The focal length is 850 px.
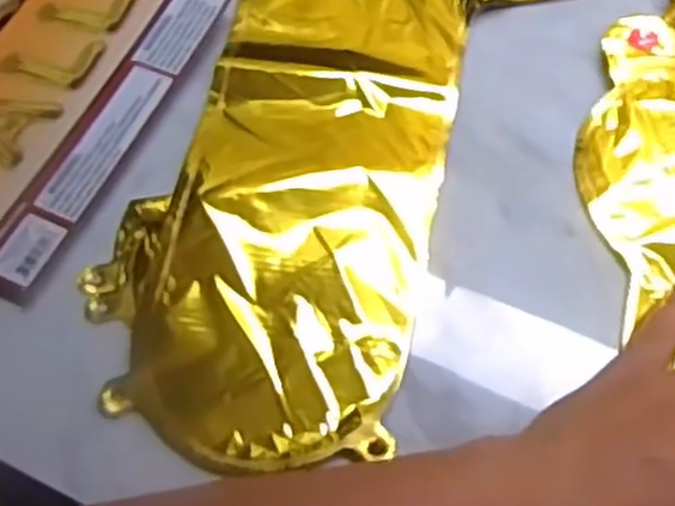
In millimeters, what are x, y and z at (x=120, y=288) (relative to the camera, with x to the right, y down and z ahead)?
(-100, 16, 394)

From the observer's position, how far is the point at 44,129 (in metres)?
0.428

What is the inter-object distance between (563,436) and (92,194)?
242mm

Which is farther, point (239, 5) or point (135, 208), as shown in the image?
point (239, 5)

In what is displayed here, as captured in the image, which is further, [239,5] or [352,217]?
[239,5]

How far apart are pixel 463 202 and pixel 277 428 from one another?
0.442ft

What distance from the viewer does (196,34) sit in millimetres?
445

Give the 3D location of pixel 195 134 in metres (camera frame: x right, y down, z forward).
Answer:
(-0.073, -0.061, 0.428)

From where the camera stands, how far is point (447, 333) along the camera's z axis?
373 millimetres

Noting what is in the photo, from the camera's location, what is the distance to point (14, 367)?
377 millimetres

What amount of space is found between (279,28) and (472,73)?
10.7 centimetres

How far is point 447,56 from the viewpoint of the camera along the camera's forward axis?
0.432 meters

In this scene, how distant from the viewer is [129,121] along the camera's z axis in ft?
1.398

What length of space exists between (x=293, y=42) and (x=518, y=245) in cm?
16.2

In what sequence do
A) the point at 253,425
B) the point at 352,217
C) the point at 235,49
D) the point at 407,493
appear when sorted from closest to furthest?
the point at 407,493
the point at 253,425
the point at 352,217
the point at 235,49

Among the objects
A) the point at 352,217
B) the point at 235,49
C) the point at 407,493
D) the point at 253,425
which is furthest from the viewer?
the point at 235,49

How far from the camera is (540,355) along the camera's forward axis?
370 mm

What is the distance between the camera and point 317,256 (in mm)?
388

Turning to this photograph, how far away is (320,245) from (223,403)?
0.082 meters

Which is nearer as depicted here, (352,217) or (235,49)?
(352,217)

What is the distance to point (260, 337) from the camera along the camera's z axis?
372 millimetres

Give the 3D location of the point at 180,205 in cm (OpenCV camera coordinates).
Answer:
(-7.5, -2.4, 40.5)

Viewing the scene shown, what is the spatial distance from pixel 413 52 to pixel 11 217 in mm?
216
